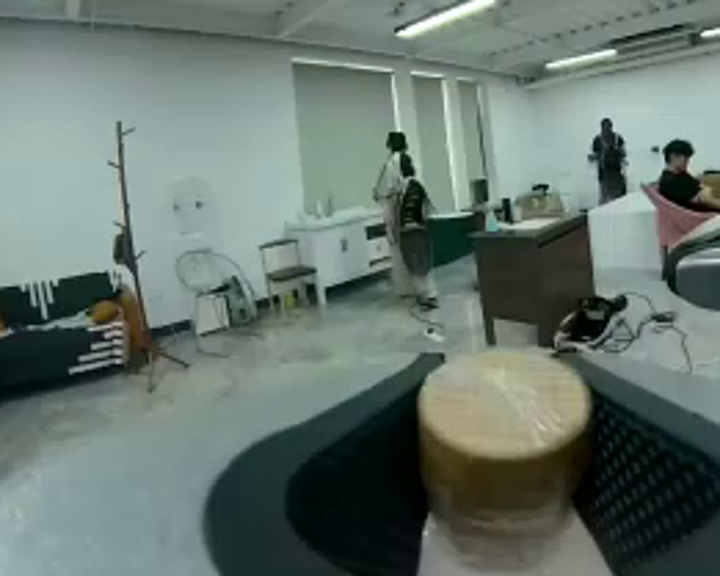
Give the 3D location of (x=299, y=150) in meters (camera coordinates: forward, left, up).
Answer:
(4.446, 0.702, 1.449)

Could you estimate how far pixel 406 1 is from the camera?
11.264ft

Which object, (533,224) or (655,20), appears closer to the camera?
(533,224)

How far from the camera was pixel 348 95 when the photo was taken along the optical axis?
15.362 feet

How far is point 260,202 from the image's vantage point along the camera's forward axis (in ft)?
13.987

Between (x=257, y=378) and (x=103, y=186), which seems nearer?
(x=257, y=378)

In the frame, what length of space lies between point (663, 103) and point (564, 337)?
440.7 centimetres

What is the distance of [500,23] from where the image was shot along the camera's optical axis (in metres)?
3.709

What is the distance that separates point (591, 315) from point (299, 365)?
6.586 ft

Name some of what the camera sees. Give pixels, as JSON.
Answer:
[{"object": "tan round cap", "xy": [506, 428]}]

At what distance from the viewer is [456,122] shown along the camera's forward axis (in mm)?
5324

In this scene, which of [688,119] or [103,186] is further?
[688,119]

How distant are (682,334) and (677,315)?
306mm

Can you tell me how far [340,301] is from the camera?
439.7 cm

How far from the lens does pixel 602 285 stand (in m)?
3.239

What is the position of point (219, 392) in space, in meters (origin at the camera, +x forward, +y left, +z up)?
(2.847, 0.906, -0.686)

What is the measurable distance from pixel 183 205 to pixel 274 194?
94.0 centimetres

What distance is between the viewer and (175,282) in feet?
12.978
